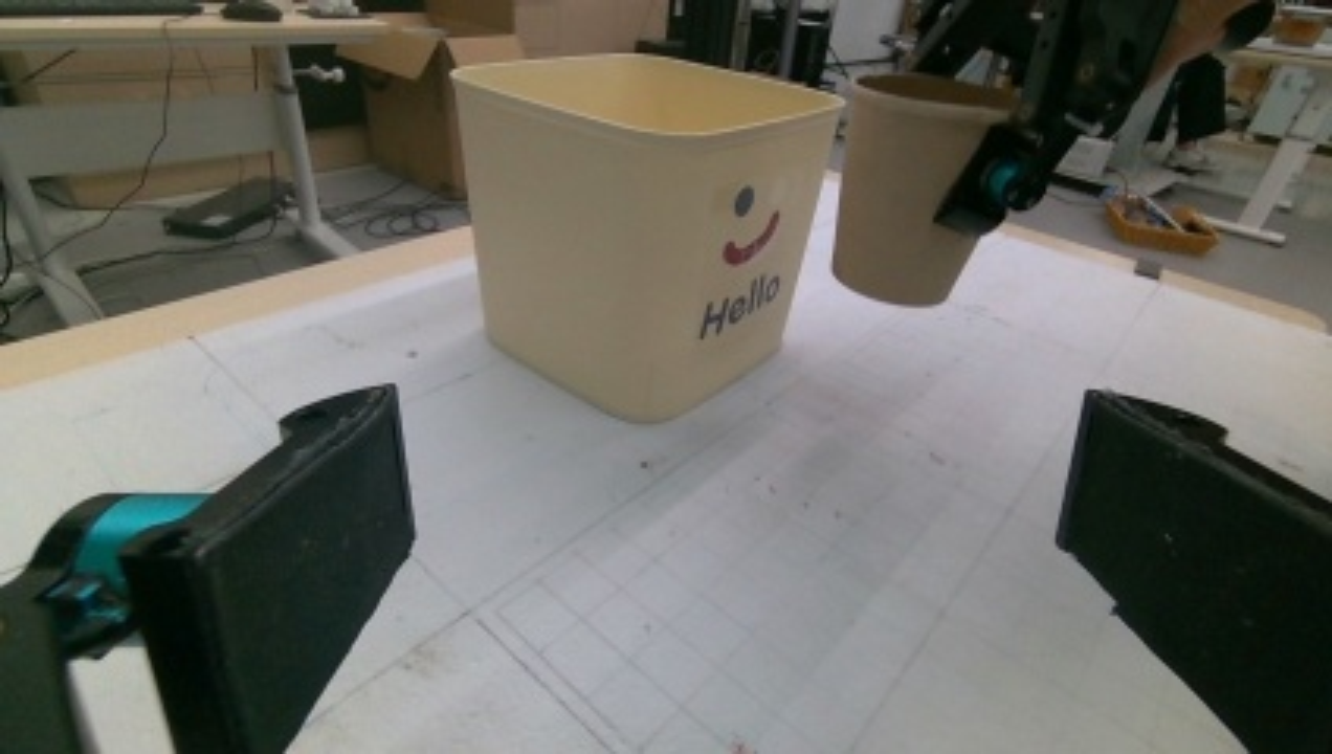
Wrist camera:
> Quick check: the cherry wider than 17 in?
I don't see a cherry.
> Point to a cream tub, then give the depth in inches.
(651, 221), 11 in
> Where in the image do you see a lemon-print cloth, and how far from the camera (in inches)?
No lemon-print cloth in view, so I can't say.
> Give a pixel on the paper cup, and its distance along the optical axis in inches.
(909, 190), 11 in
